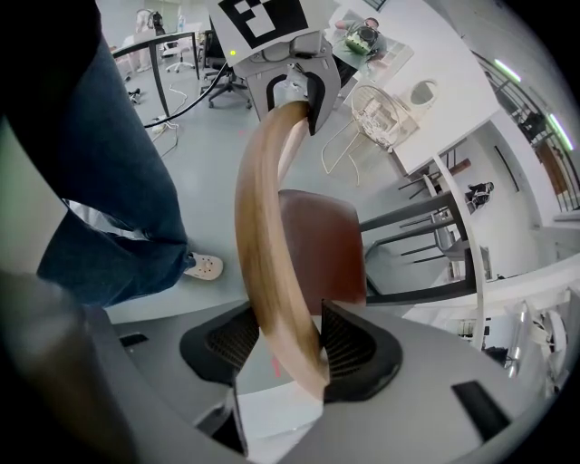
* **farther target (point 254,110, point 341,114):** point 341,114
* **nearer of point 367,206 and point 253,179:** point 253,179
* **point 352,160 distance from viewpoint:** 1347 mm
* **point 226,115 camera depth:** 940 mm
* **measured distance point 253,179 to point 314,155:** 1276 mm
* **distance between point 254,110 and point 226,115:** 310 mm
